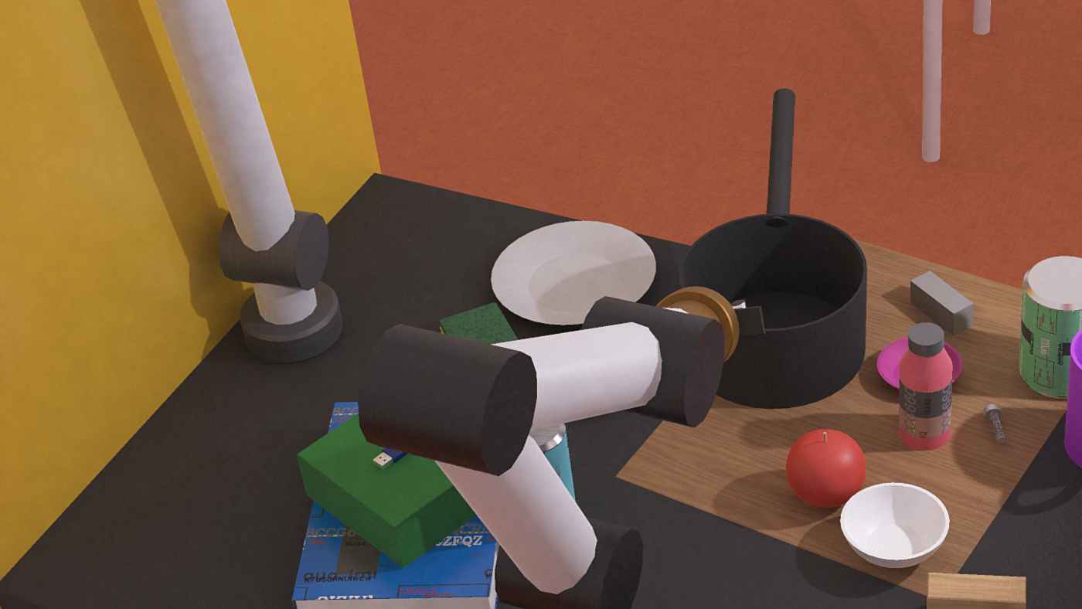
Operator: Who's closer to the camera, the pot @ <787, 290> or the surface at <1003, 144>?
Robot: the pot @ <787, 290>
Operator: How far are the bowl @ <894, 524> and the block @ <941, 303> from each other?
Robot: 0.27 metres
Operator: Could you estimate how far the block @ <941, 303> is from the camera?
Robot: 1.97 metres
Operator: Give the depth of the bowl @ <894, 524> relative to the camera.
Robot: 1.79 metres
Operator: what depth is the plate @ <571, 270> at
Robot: 2.11 metres
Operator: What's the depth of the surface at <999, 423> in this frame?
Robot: 1.87 metres
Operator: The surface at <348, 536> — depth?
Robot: 1.81 metres
